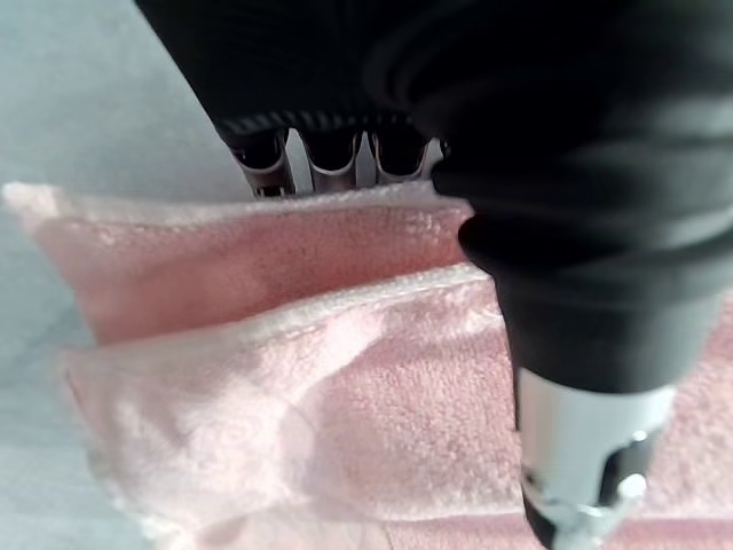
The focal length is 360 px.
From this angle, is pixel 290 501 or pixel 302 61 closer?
pixel 302 61

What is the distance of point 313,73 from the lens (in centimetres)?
7.2

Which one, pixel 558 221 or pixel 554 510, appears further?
pixel 554 510

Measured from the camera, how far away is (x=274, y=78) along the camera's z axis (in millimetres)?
74

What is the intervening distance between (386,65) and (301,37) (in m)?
0.015

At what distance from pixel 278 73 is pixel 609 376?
0.083 meters

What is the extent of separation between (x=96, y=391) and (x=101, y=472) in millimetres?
40

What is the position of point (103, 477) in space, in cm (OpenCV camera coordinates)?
(-12.8, 8.6, 17.0)

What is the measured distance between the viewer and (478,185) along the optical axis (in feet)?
0.208

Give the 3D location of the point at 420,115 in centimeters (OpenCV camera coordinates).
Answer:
(0.9, -3.4, 6.8)

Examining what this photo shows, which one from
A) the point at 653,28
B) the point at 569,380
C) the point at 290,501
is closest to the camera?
the point at 653,28

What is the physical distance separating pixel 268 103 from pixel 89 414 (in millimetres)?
172

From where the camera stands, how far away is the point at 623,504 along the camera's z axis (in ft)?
0.244

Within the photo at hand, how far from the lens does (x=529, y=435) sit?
0.080 m

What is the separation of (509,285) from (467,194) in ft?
0.061

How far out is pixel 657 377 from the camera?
2.35 inches

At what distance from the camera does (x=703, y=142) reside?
4.6cm

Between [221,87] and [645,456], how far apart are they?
0.115m

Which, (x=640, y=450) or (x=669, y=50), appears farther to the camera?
(x=640, y=450)

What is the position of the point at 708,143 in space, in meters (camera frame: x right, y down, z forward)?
(0.043, -0.020, 0.046)

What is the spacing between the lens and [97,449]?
17.0cm

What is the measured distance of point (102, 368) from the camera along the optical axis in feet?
0.545

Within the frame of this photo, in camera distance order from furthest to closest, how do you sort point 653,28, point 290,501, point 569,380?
1. point 290,501
2. point 569,380
3. point 653,28
